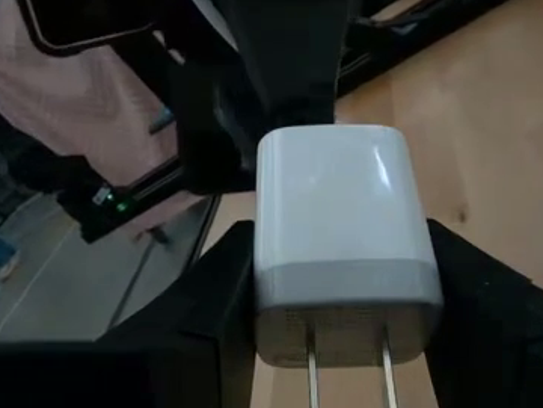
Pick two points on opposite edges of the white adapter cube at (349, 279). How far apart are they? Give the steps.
Actual size ≈ 4.6 cm
Endpoints: (349, 124), (349, 366)
Size in pixels = 366 - 124 = 242 px
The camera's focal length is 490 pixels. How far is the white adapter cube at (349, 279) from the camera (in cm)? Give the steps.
Depth = focal length · actual size / size in pixels = 490 · 4.6 / 242 = 9.3 cm
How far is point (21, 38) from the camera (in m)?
2.208
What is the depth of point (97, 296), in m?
2.719
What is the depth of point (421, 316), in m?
0.080
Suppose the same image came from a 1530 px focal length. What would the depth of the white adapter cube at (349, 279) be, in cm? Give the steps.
Depth = focal length · actual size / size in pixels = 1530 · 4.6 / 242 = 29.1 cm
